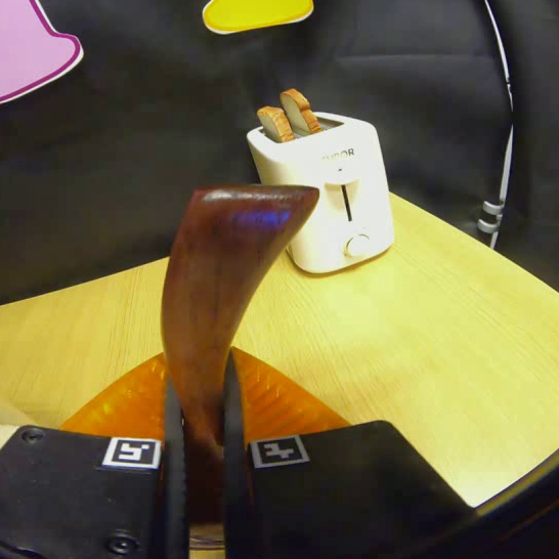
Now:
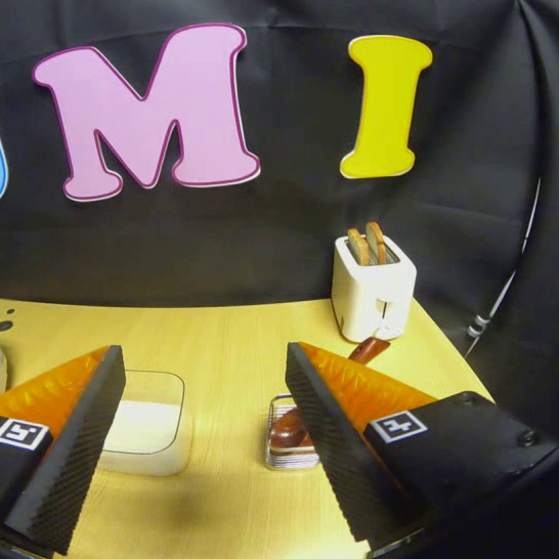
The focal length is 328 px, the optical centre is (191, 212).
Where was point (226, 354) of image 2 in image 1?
[128, 337]
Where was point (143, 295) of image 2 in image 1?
[24, 279]
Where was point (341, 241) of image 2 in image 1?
[254, 130]
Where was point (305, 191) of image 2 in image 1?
[171, 68]
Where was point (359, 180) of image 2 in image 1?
[242, 36]
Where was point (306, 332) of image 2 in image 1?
hidden
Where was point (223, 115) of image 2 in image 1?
[16, 3]
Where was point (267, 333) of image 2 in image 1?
hidden
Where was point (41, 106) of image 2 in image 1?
out of view
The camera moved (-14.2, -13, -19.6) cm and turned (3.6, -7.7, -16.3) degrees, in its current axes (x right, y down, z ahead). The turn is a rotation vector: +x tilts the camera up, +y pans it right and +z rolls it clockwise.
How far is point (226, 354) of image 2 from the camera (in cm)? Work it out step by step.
In image 1: (128, 337)
Lens distortion: too large to triangulate
Depth by eye ≈ 56.0 cm
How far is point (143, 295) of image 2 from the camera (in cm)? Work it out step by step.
In image 1: (24, 279)
Lens distortion: too large to triangulate
Depth by eye ≈ 73.8 cm
